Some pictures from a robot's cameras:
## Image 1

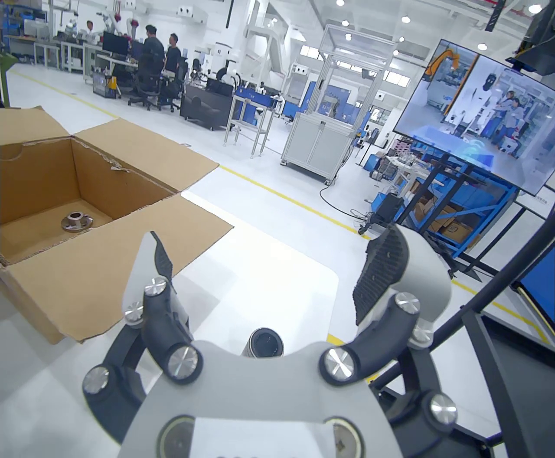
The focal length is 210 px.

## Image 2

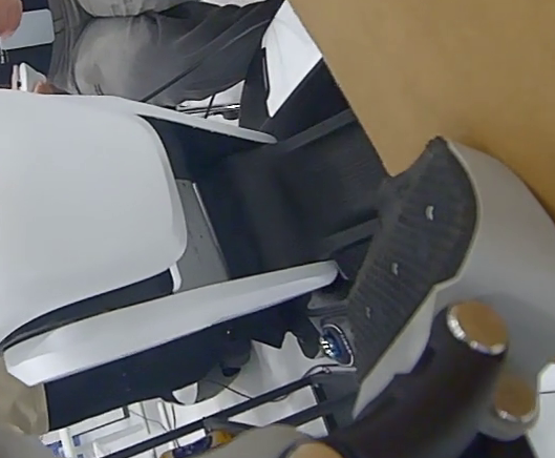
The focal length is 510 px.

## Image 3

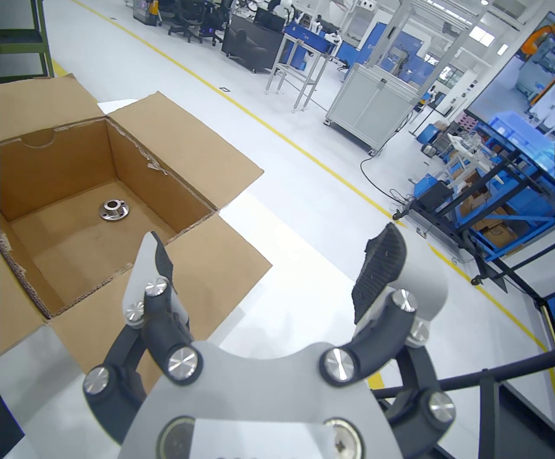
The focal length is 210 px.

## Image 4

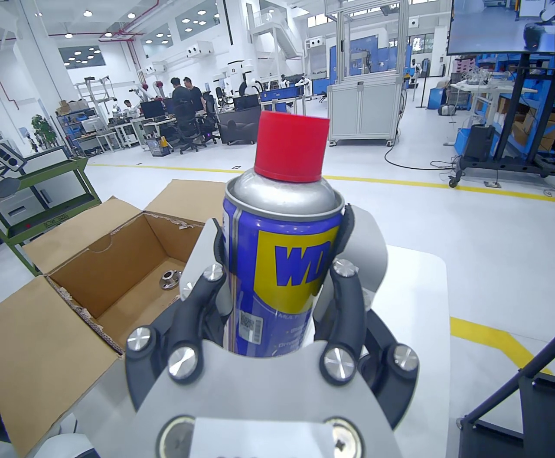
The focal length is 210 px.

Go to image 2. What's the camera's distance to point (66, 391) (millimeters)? About 1168 millimetres.
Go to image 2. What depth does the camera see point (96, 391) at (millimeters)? 1217 millimetres or so.
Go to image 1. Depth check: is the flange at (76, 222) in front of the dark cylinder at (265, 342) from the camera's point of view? No.
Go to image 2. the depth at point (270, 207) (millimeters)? Roughly 716 millimetres.
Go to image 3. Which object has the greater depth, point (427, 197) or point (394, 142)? Point (394, 142), I'd say.
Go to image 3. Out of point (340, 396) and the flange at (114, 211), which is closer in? Point (340, 396), it seems.
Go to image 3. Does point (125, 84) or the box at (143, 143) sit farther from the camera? I think point (125, 84).
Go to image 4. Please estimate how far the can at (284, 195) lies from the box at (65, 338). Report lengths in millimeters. ~349 millimetres
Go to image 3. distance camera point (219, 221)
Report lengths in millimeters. Approximately 324 millimetres.
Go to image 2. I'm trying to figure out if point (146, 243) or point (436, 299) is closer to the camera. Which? Closer: point (436, 299)
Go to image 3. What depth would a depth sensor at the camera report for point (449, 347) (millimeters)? 1304 millimetres or so.
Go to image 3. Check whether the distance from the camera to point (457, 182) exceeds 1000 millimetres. Yes.
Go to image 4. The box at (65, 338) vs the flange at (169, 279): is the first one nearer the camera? Yes.
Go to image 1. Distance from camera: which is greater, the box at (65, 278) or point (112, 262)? Point (112, 262) is further away.
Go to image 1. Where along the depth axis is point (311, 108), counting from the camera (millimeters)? Roughly 3219 millimetres.
